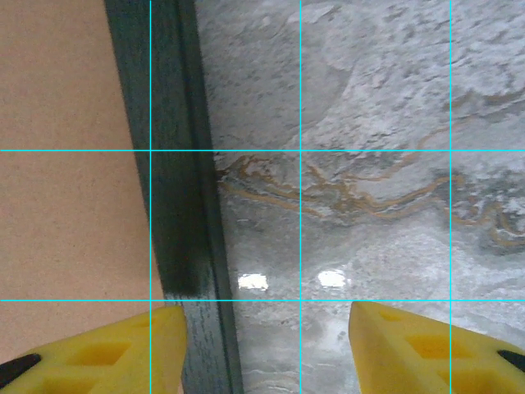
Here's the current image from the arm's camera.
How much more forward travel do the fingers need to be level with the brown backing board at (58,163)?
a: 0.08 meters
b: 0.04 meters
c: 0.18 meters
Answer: b
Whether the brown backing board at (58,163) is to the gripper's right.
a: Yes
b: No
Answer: b
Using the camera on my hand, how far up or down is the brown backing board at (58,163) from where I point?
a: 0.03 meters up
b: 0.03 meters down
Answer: a
